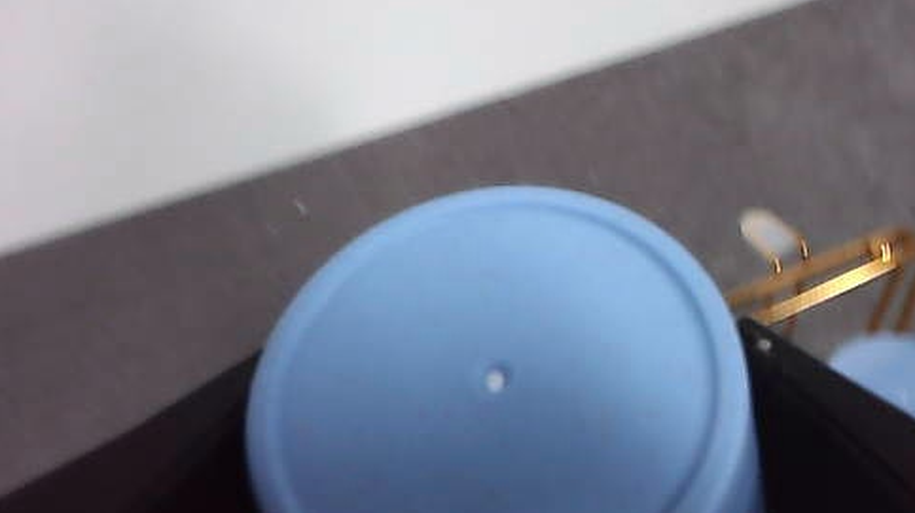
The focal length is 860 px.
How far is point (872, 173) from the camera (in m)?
0.665
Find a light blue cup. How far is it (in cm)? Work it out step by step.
Location: (502, 426)
Endpoints: (251, 408), (749, 408)
Size in pixels = 749 − 251 = 498 px
True size ≈ 5.4 cm
Depth = focal length × true size / size in pixels = 860 × 5.4 / 498 = 9.3 cm
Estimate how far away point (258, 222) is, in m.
0.640
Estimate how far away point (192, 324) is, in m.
0.563
